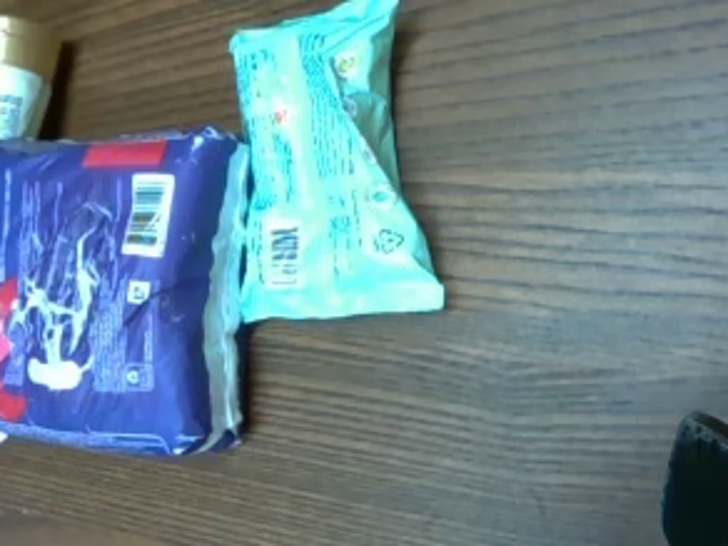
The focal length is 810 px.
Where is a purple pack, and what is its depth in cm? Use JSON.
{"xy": [95, 367], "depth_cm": 31.5}
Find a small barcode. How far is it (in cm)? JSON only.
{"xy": [153, 185], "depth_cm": 32.2}
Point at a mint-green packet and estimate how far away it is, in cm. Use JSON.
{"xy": [340, 260], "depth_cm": 31.9}
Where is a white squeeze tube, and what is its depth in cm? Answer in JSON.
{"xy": [13, 51], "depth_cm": 39.9}
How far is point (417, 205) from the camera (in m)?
0.33
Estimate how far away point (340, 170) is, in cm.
32.0
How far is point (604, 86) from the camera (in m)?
0.31
